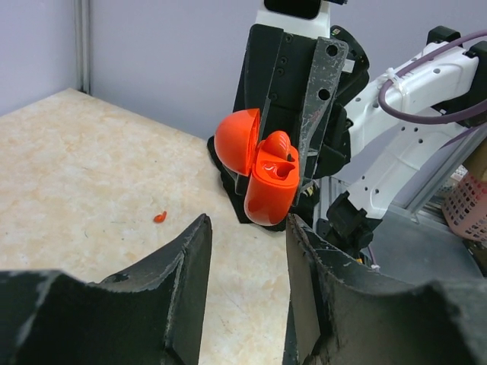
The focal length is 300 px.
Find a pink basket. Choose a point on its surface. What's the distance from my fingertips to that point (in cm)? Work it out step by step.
Where the fingertips would meet: at (249, 221), depth ≈ 14.9 cm
Pink basket: at (464, 208), depth ≈ 80.4 cm
Forward = object depth − fingertip depth = 80.4 − 14.9 = 65.5 cm
Right of the fingertips ≈ 59.3 cm
Down from the fingertips ≈ 5.1 cm
Total distance = √(forward² + right² + down²) = √(65.5² + 59.3² + 5.1²) = 88.5 cm
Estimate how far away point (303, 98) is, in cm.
19.1
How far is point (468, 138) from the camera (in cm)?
70.5
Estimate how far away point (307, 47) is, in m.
0.206
